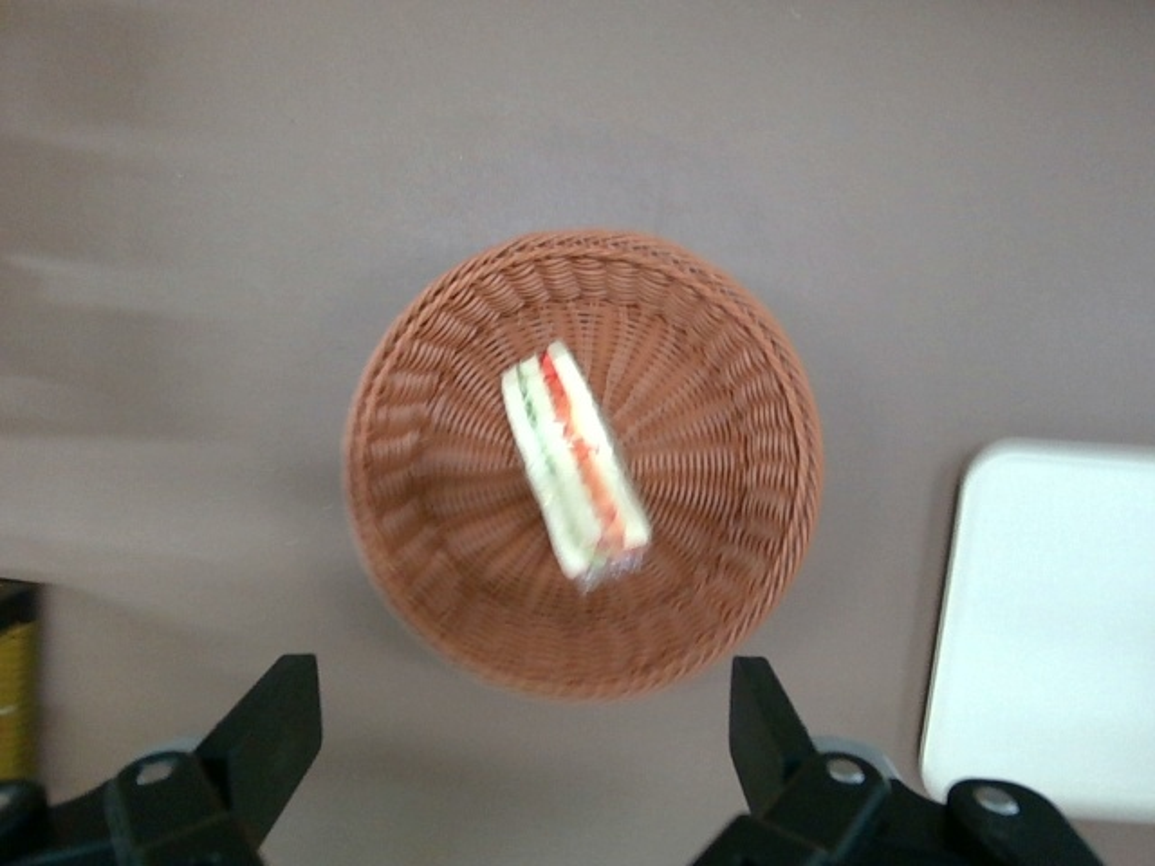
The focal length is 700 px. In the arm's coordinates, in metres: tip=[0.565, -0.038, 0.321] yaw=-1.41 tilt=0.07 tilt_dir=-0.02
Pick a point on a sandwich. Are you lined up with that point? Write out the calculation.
Sandwich: pixel (574, 460)
Going straight down, the gripper lands at: (553, 499)
Error right in the image: about 0.012 m
Error up in the image: about 0.019 m
Image right, in the arm's axes = (cos(yaw), sin(yaw)) = (cos(-1.41), sin(-1.41)) = (0.160, -0.987)
Image up, in the arm's axes = (-sin(yaw), cos(yaw)) = (0.987, 0.160)
Move = error right * image right + error up * image up = 0.012 * (0.160, -0.987) + 0.019 * (0.987, 0.160) = (0.021, -0.009) m
New position = tip + move = (0.565, -0.038) + (0.021, -0.009) = (0.586, -0.047) m
Length of the move = sqrt(0.021^2 + (-0.009)^2) = 0.023 m
Lined up (within 0.02 m)? 0.023 >= 0.02, so no
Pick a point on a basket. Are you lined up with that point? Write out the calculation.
Basket: pixel (722, 361)
Going straight down, the gripper lands at: (553, 499)
Error right in the image: about 0.110 m
Error up in the image: about 0.074 m
Image right, in the arm's axes = (cos(yaw), sin(yaw)) = (cos(-1.41), sin(-1.41)) = (0.160, -0.987)
Image up, in the arm's axes = (-sin(yaw), cos(yaw)) = (0.987, 0.160)
Move = error right * image right + error up * image up = 0.110 * (0.160, -0.987) + 0.074 * (0.987, 0.160) = (0.091, -0.097) m
New position = tip + move = (0.565, -0.038) + (0.091, -0.097) = (0.656, -0.135) m
Length of the move = sqrt(0.091^2 + (-0.097)^2) = 0.133 m
Lined up (within 0.02 m)? 0.133 >= 0.02, so no
